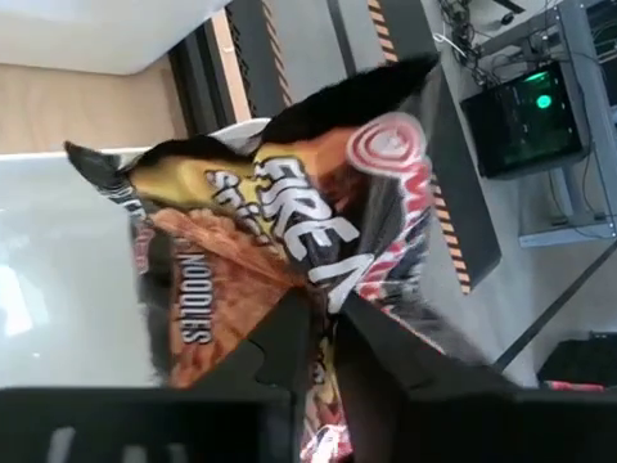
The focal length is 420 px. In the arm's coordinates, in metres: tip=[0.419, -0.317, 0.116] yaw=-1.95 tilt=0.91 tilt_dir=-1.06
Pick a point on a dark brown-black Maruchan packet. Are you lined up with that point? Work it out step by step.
Dark brown-black Maruchan packet: at (250, 220)
Going straight down, the gripper lands at: (324, 303)
Offset right in the picture: about -0.024 m
Offset up in the picture: about 0.019 m
Picture right, in the arm's axes = (cos(yaw), sin(yaw)) = (cos(-1.95), sin(-1.95)) = (-0.370, -0.929)
Picture up, in the arm's axes = (-sin(yaw), cos(yaw)) = (0.929, -0.370)
Move = offset right * picture right + offset up * picture up = -0.024 * (-0.370, -0.929) + 0.019 * (0.929, -0.370) = (0.027, 0.015) m
New position = tip + move = (0.419, -0.317) + (0.027, 0.015) = (0.446, -0.302) m
Distance to move = sqrt(0.027^2 + 0.015^2) = 0.031 m
Lined up (within 0.02 m)? 0.031 >= 0.02, so no
